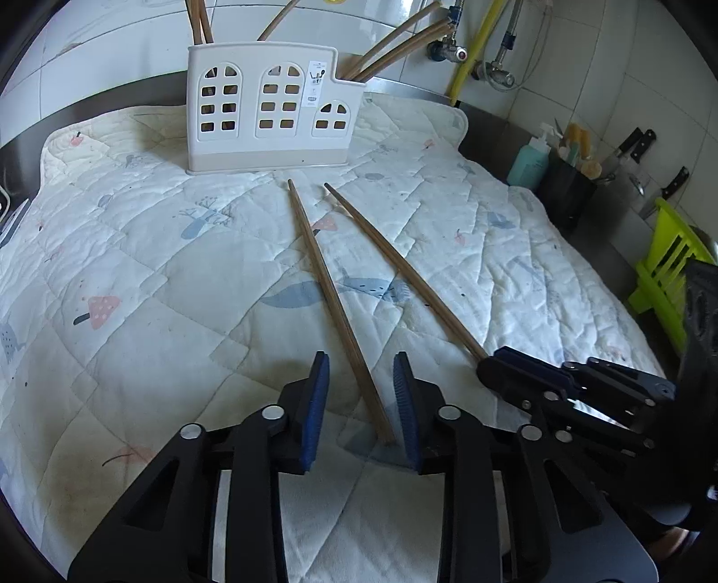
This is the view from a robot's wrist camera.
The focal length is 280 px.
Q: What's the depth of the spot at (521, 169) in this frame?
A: Depth: 0.451 m.
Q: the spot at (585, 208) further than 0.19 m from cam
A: yes
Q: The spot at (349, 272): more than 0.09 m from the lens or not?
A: yes
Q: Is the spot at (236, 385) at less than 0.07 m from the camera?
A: no
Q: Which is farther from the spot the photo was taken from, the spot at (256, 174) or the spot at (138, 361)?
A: The spot at (256, 174), it's more distant.
